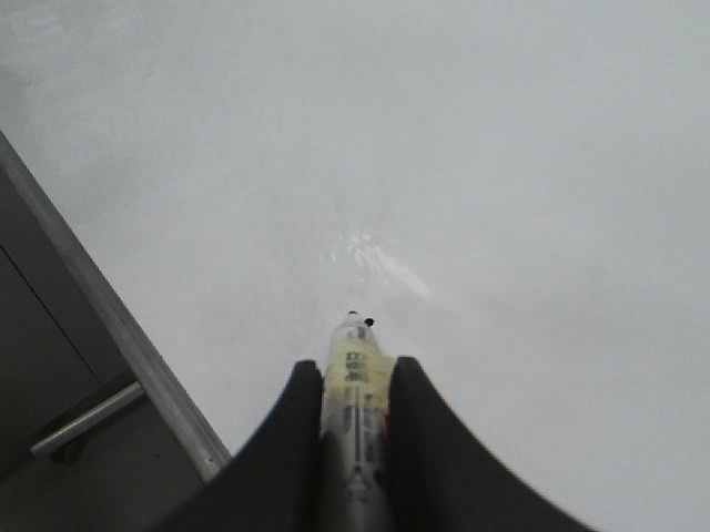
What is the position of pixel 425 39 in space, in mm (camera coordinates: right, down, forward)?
(29, -95, 240)

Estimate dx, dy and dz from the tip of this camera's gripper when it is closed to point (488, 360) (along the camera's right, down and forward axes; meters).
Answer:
(0.046, 0.007, 0.081)

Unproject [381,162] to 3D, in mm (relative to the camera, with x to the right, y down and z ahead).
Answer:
(10, -41, 242)

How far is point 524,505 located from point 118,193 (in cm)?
35.6

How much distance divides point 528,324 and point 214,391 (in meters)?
0.164

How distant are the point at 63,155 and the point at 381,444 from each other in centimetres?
40.4

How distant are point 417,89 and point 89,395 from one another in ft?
3.951

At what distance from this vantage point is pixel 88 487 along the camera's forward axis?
47.34 inches

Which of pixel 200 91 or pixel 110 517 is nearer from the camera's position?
pixel 200 91

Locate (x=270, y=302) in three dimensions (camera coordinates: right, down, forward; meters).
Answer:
(-0.044, 0.023, 0.266)

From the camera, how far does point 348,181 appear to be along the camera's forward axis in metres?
0.251

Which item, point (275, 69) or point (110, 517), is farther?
point (110, 517)

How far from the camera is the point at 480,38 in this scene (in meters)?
0.224

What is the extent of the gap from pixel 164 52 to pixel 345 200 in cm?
19.7

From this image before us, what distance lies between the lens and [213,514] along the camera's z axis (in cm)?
6.3

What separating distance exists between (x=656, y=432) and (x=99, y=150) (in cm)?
37.6

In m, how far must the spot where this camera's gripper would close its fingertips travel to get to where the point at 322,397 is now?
0.023

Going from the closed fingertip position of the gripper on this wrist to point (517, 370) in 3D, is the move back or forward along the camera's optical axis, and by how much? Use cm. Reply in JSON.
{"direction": "forward", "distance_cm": 7.4}

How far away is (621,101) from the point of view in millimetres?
188

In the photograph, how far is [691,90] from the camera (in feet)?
0.577

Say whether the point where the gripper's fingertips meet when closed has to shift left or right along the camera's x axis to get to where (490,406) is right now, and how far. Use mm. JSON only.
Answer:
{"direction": "right", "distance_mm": 46}

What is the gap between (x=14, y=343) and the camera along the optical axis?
39.76 inches

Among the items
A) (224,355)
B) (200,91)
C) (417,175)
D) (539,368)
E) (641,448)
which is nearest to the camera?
(641,448)

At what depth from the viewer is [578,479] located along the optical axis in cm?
17.5

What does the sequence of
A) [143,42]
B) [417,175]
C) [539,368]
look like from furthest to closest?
[143,42] > [417,175] > [539,368]

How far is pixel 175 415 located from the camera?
0.939 feet
